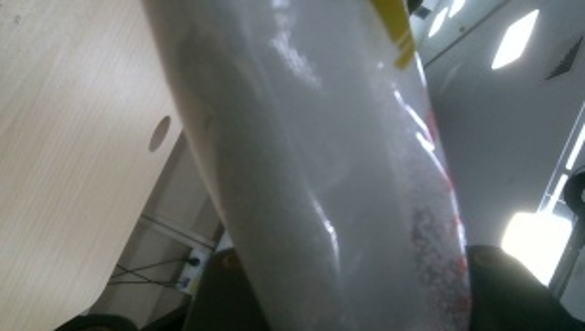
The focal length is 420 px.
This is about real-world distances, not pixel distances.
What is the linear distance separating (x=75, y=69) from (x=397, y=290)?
286 millimetres

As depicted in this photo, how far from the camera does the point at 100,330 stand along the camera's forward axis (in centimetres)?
6.3

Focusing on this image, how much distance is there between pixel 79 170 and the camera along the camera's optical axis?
1.191 ft

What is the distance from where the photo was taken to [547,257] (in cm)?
270.8

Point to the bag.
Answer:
[319,175]

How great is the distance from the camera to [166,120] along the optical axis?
53.3 centimetres

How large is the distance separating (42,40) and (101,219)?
0.939ft

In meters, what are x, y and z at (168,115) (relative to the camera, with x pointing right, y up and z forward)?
(-0.156, 0.064, 0.527)

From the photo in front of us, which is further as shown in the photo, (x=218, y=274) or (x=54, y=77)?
(x=54, y=77)

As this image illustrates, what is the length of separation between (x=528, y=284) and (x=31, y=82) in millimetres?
274

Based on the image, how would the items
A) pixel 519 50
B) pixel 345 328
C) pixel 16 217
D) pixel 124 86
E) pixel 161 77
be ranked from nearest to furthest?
pixel 345 328, pixel 16 217, pixel 124 86, pixel 161 77, pixel 519 50

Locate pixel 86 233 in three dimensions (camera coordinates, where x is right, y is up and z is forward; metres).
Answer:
(-0.223, -0.073, 0.452)

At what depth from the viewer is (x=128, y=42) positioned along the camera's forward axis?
33.6cm

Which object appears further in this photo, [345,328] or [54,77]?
[54,77]

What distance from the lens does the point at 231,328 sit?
0.062m

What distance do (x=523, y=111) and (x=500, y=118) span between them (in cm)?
17.0

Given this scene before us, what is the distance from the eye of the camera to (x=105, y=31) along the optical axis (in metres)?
0.296

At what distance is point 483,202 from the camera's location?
10.393 ft
